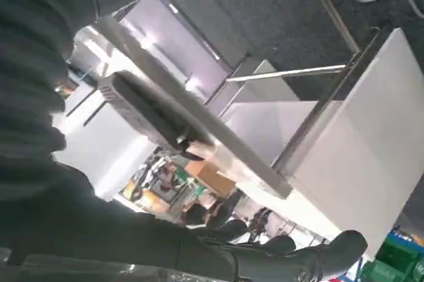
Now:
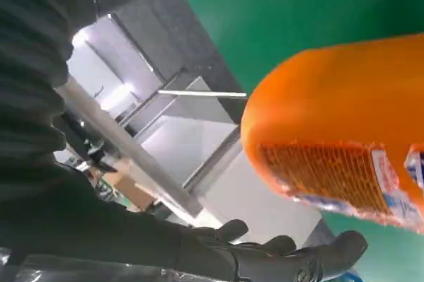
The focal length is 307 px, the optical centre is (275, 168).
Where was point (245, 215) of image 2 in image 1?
[334, 194]
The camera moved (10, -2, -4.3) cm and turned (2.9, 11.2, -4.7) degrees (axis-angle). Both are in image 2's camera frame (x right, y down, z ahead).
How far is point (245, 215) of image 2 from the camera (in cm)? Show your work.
Same point in image 1: (334, 194)
Lens distortion: small
With the camera's turn undone = (334, 194) rotated by (-2.9, -11.2, 4.7) degrees = (271, 211)
Disparity in x = 271 - 245 = 26 px
Pixels from centre = 271 - 275 = -4 px
Depth = (focal length * move right - pixels from centre * move ahead) / disparity = (307 * 10 - (-4) * (-4.3)) / 26 = (3070 - 17.2) / 26 = 3052.8 / 26 = 117.4 cm
